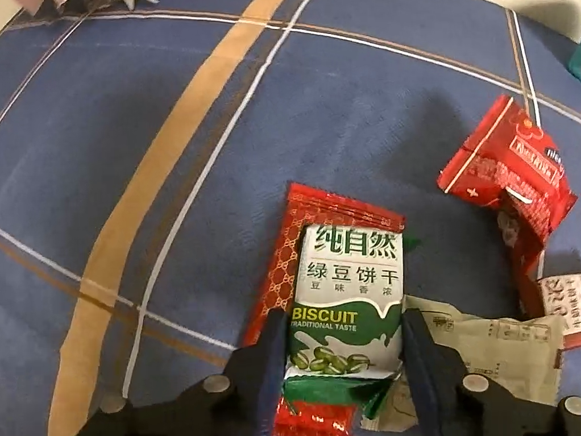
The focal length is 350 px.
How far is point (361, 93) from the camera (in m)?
0.22
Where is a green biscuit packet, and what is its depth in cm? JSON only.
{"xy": [344, 327], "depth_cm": 11.5}
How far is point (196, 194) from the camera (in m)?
0.18
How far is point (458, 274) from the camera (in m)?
0.17
